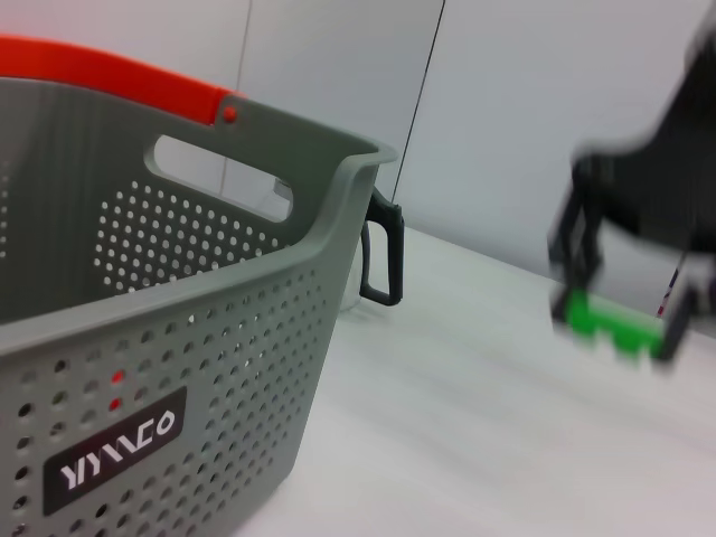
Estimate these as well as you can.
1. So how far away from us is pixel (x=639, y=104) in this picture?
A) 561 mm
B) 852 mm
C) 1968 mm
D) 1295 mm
B)
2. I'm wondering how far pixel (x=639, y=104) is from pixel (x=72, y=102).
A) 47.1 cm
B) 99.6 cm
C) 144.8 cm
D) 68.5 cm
D)
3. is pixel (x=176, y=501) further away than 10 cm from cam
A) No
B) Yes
B)
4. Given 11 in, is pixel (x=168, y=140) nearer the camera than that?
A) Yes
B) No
B)
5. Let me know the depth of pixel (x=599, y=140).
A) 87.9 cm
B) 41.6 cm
A)
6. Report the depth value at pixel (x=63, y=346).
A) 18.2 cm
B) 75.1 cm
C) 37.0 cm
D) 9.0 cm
A)
